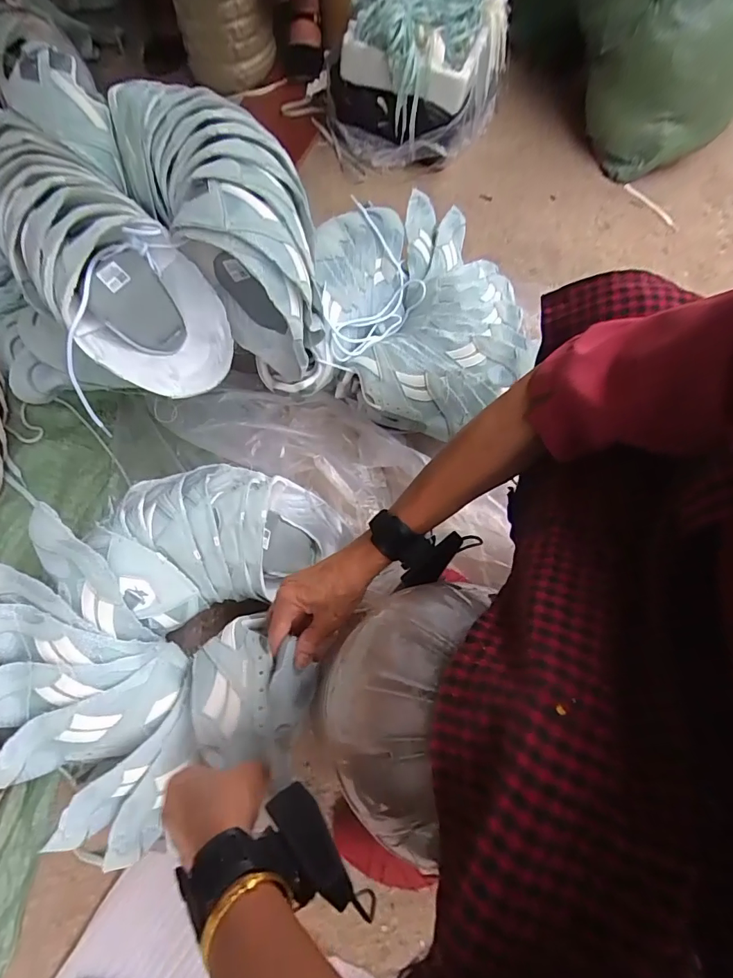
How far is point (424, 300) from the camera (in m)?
0.630
